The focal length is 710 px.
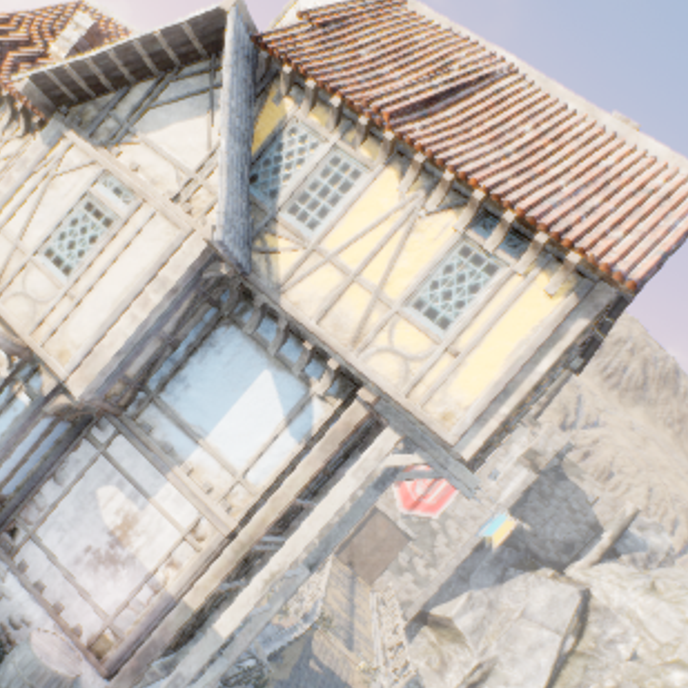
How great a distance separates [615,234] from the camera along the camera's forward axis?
10221 mm

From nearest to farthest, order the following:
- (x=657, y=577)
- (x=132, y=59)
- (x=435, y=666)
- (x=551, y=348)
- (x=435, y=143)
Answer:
(x=551, y=348) < (x=435, y=143) < (x=132, y=59) < (x=435, y=666) < (x=657, y=577)

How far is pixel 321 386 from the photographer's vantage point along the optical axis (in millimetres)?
10677

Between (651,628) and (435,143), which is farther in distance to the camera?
(651,628)

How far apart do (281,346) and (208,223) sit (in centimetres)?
228

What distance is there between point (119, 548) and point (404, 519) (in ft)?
115

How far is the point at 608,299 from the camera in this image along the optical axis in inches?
394

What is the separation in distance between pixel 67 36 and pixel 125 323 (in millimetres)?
8029

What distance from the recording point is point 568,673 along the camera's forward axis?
135 ft

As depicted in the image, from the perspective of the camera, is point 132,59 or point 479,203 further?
point 132,59

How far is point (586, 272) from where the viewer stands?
10.00m

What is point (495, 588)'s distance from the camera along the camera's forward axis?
44491 millimetres

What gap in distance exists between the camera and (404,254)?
1051cm

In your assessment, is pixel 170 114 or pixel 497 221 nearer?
pixel 497 221

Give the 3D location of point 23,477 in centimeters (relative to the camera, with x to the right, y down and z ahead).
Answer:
(-532, 221, 1114)

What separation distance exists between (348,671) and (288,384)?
17783mm

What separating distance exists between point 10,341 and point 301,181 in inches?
197

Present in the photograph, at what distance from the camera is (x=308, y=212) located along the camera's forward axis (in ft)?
35.8

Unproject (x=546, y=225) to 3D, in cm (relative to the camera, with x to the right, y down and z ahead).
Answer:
(258, -151, 980)

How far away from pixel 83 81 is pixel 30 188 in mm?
1971

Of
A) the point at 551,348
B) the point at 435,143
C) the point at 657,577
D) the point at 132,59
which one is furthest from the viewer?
the point at 657,577

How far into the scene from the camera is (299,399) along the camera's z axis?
10.8 m

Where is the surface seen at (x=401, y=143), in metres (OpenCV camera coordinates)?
(0.78, -2.88, 10.72)
